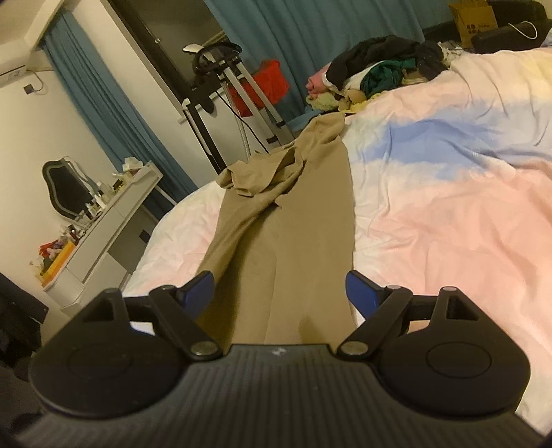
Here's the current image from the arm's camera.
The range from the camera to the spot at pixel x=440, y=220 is 26.8cm.
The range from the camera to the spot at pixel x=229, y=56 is 102.4cm.
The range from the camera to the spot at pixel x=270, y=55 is 133.1cm.
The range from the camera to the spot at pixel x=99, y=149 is 171.9cm.
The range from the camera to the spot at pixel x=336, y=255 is 31.2cm.
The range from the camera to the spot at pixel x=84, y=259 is 101.3cm.
